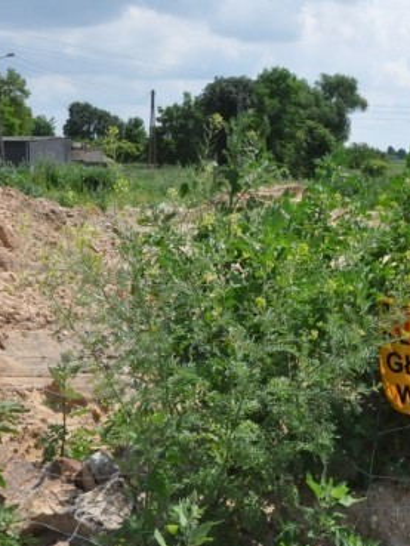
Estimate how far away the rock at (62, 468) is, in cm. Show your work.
Opposite edges: (47, 464), (79, 474)
Real span ≈ 14.2 cm
Span in the image = √((79 - 47)² + (474 - 464)²) = 34 px
Focal length ≈ 1050 px
Distance from the camera = focal length × real span / span in the image = 1050 × 14.2 / 34 = 438.5 cm
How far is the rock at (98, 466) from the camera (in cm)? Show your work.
Opposite edges: (92, 453), (109, 480)
Real span ≈ 13.5 cm
Span in the image = √((109 - 92)² + (480 - 453)²) = 32 px
Distance from the camera = focal length × real span / span in the image = 1050 × 13.5 / 32 = 443.0 cm
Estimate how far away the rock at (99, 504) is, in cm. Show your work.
Opposite edges: (75, 526), (132, 503)
Real span ≈ 23.8 cm
Span in the image = √((132 - 75)² + (526 - 503)²) = 61 px
Distance from the camera = focal length × real span / span in the image = 1050 × 23.8 / 61 = 409.7 cm
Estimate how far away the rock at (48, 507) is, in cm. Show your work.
Opposite edges: (18, 507), (74, 507)
Real span ≈ 22.3 cm
Span in the image = 74 - 18 = 56 px
Distance from the camera = focal length × real span / span in the image = 1050 × 22.3 / 56 = 418.1 cm
